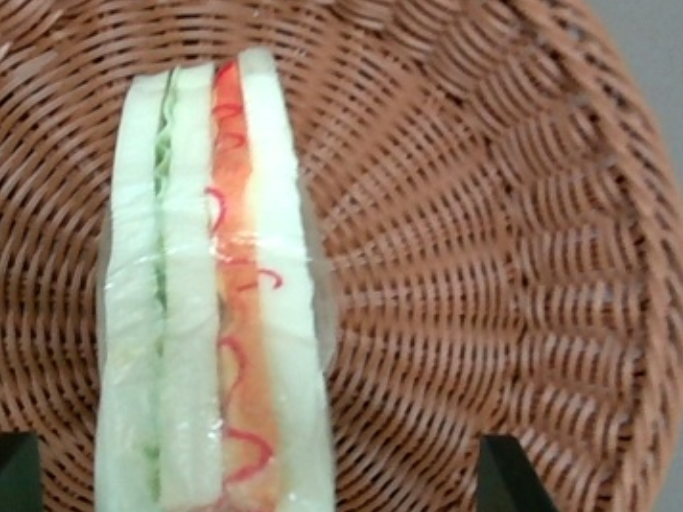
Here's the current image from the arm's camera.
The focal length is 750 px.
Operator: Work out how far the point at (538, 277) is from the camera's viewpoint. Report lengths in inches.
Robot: 11 in
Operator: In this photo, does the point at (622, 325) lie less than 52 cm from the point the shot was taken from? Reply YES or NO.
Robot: YES
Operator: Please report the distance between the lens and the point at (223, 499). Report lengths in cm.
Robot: 15 cm
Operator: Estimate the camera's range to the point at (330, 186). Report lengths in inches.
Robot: 10 in
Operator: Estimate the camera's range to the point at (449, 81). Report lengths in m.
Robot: 0.26 m
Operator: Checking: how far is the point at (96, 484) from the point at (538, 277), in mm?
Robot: 172 mm
